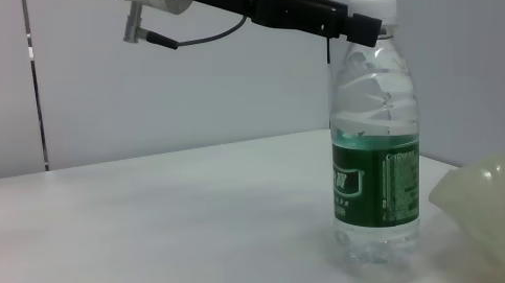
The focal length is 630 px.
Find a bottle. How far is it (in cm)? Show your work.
Position in the image: (375, 110)
Endpoints: (333, 142), (418, 140)
Apparent size = √((418 - 333)² + (142 - 140)²) = 85 px
Physical size ≈ 5.7 cm
Distance = focal length · physical size / apparent size = 630 · 5.7 / 85 = 42.2 cm
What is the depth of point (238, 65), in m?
0.879
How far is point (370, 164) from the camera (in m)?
0.420
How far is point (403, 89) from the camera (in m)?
0.421
